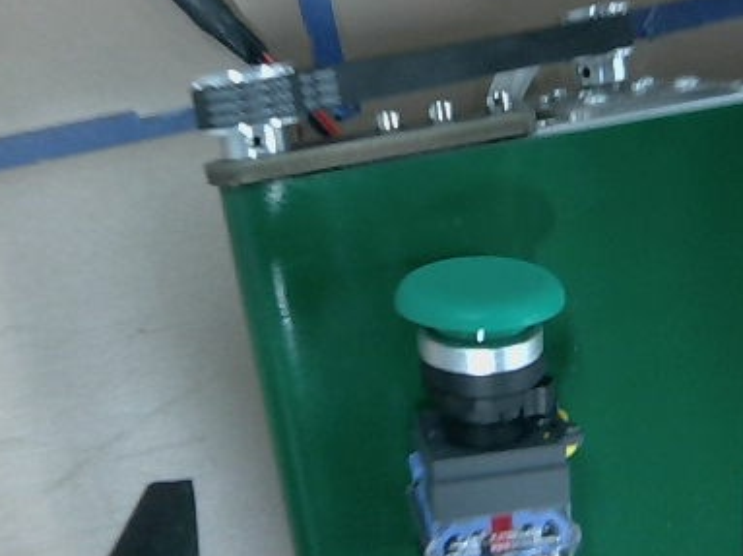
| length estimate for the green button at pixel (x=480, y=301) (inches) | 1.6 |
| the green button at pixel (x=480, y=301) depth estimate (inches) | 8.2 |
